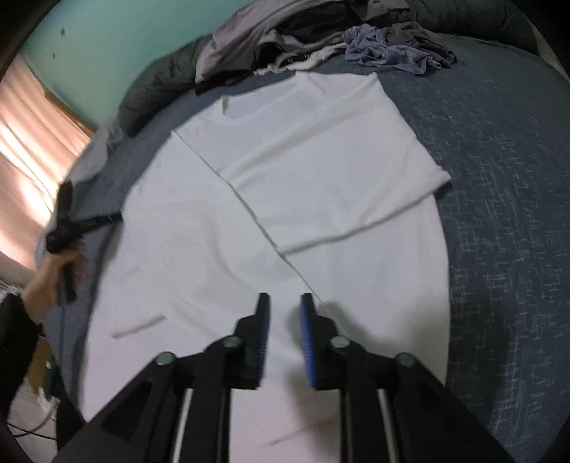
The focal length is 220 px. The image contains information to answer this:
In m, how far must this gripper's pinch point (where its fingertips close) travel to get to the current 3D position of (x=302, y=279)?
0.029

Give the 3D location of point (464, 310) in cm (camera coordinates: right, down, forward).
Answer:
(11.5, 4.2, 10.0)

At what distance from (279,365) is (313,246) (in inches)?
3.47

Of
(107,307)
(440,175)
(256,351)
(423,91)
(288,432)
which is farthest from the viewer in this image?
(107,307)

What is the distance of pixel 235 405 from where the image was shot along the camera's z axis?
0.129 metres

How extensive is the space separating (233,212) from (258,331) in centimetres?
14.1

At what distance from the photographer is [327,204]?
0.557 ft

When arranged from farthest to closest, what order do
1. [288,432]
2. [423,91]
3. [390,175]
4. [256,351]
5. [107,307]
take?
[107,307]
[423,91]
[390,175]
[288,432]
[256,351]

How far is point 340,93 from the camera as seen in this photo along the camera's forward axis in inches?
9.39

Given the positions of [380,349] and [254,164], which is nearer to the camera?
[380,349]

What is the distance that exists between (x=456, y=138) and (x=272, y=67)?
44.8 centimetres

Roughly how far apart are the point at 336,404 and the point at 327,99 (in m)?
0.325

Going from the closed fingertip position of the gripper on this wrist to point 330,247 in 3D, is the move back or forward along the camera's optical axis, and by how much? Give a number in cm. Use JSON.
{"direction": "forward", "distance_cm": 2.6}

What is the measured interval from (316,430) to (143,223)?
0.335 m

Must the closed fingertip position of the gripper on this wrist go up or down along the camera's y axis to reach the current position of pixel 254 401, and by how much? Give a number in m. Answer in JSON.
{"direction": "down", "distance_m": 0.075}

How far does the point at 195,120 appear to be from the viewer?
0.384 meters

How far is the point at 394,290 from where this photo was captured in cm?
12.5

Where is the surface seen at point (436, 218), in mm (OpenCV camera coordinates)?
(107, -18, 128)

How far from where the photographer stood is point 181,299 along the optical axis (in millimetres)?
191

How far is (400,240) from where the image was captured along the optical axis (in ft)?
0.446

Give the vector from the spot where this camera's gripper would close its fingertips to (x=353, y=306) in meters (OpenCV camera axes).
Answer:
(0.042, 0.003, 0.002)

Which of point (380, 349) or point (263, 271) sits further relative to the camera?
point (263, 271)

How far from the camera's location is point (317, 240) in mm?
160

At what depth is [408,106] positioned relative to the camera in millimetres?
190

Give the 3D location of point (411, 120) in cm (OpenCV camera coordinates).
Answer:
(13.6, -13.3, 17.9)

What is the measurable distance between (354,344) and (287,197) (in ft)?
0.462
